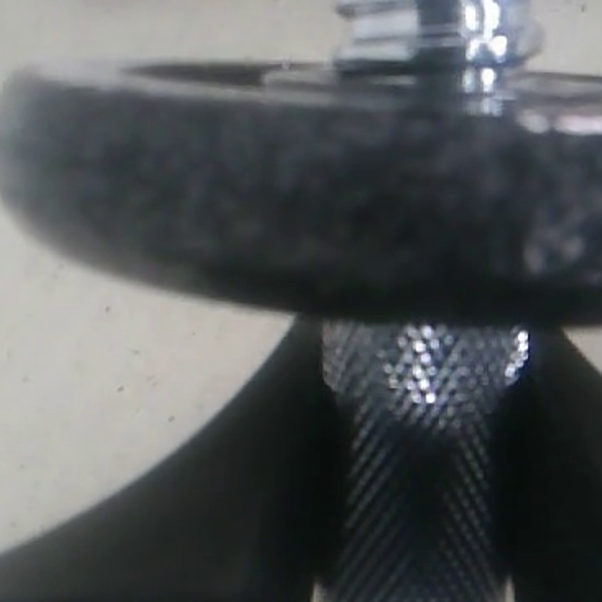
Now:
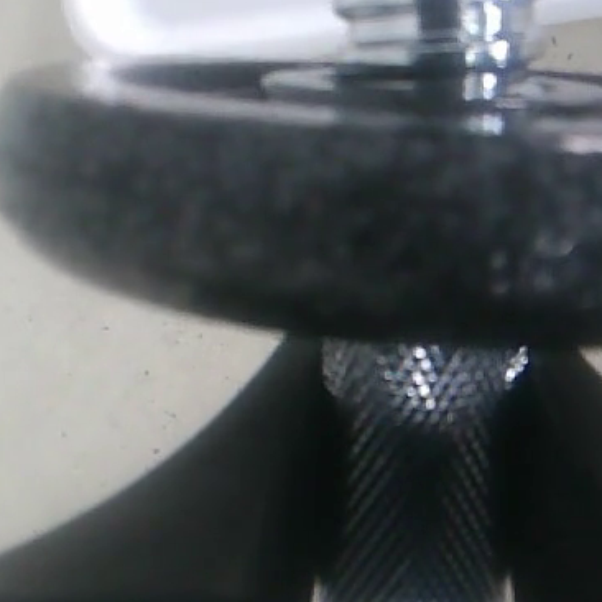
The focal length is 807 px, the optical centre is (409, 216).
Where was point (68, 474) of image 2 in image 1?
[36, 412]
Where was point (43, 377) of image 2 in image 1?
[6, 315]
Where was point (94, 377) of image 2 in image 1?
[58, 312]
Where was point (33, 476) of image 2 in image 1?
[1, 416]
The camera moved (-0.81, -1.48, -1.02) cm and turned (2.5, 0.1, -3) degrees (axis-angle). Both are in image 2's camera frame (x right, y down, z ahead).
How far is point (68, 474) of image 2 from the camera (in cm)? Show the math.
In image 1: (36, 412)
Lens distortion: small
Without the rotation = (36, 412) rotated by (-2.5, -0.1, 3) degrees = (19, 430)
Disparity in x = 19 - 68 = -49 px
Pixels from centre = 19 - 409 = -390 px
Depth = (focal length · move right - pixels from centre · move ahead) / disparity = (807 · (-0.81) - (-390) · (-1.02)) / (-49) = (-653.67 - 397.8) / (-49) = -1051.47 / (-49) = 21.5 cm
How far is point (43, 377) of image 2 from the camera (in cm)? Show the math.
In image 1: (6, 315)
Lens distortion: small
Without the rotation = (6, 315) rotated by (-2.5, -0.1, 3) degrees = (-4, 330)
Disparity in x = -4 - 43 = -47 px
Pixels from centre = -4 - 409 = -413 px
Depth = (focal length · move right - pixels from centre · move ahead) / disparity = (807 · (-0.81) - (-413) · (-1.02)) / (-47) = (-653.67 - 421.26) / (-47) = -1074.93 / (-47) = 22.9 cm
